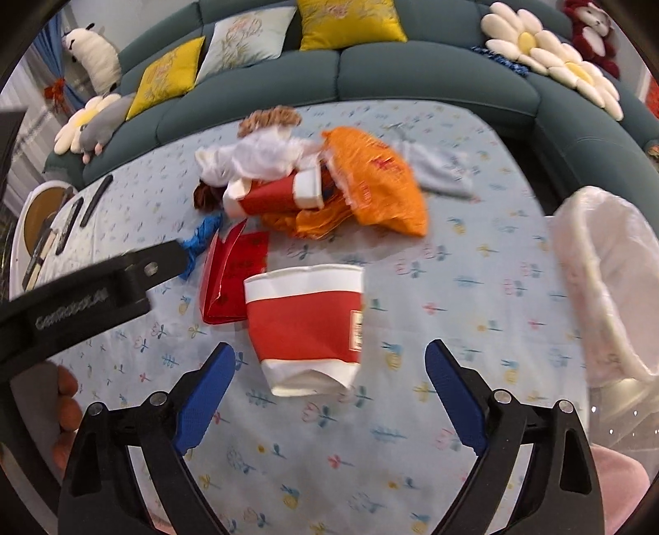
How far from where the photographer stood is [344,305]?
16.7 cm

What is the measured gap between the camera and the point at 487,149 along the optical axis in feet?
0.857

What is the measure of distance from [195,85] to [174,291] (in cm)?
113.1

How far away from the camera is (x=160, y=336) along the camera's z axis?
20.8 centimetres

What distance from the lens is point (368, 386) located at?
0.547ft

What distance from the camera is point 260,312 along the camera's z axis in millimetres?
170

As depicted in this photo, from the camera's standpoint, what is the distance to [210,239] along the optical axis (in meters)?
0.252

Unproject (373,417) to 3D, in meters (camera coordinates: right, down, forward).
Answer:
(0.029, 0.097, 0.156)

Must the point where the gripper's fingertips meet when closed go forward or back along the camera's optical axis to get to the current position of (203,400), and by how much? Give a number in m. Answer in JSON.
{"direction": "back", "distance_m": 0.049}

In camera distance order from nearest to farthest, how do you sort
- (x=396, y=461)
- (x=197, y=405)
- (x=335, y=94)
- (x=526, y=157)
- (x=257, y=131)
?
(x=197, y=405) < (x=396, y=461) < (x=257, y=131) < (x=335, y=94) < (x=526, y=157)

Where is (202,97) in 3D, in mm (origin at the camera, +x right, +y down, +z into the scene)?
(-472, -658, 677)

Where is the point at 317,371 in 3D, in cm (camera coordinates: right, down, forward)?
(-0.8, 5.3, 13.8)

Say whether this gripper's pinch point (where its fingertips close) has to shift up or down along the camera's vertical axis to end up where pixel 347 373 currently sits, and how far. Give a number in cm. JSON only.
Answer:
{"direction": "down", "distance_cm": 2.1}

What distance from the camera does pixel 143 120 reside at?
2.406 feet

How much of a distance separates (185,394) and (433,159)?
0.289 m

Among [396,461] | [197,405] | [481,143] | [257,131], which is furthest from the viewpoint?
[481,143]

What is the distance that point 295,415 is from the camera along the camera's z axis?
0.537ft

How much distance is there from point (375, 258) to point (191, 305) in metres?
0.177

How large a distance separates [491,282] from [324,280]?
0.458 ft

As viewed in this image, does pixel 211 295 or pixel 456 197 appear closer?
pixel 211 295

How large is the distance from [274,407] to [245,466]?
0.189 feet

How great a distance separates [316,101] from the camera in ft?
2.102

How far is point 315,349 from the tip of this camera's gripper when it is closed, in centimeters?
2.6

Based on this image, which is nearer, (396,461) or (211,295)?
(396,461)

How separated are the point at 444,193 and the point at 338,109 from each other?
0.780 ft

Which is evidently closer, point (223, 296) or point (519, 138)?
point (223, 296)

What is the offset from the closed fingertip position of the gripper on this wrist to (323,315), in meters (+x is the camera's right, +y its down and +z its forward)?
(-0.006, -0.012, 0.035)
